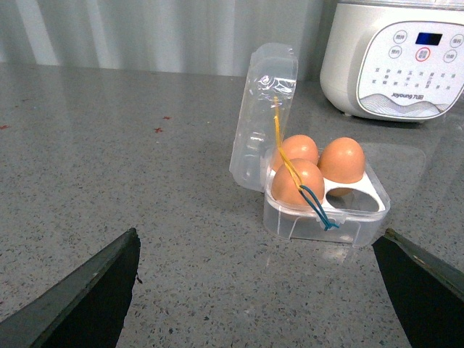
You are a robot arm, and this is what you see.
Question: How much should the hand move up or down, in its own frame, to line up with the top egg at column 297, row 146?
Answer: down: 3.3cm

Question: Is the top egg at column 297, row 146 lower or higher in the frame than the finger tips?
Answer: higher

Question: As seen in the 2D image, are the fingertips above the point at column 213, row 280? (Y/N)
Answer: Y

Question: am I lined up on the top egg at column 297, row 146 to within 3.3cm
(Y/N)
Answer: N

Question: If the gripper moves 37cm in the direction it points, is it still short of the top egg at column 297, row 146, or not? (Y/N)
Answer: N

